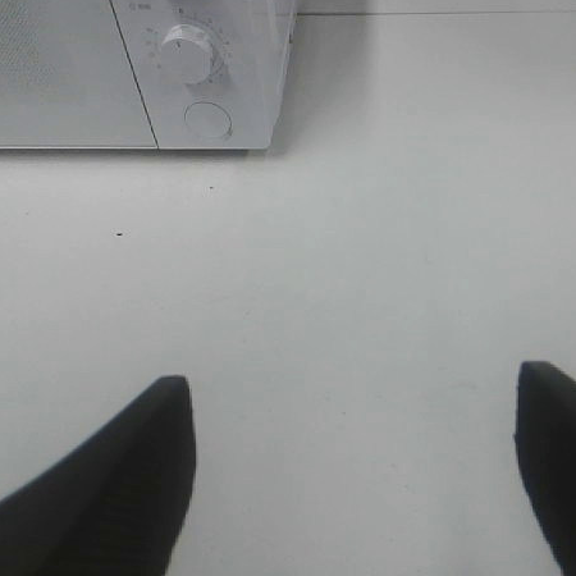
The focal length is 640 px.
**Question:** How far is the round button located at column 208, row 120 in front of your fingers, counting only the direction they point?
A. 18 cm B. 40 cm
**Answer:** B. 40 cm

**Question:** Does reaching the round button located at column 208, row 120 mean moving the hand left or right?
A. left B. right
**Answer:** A. left

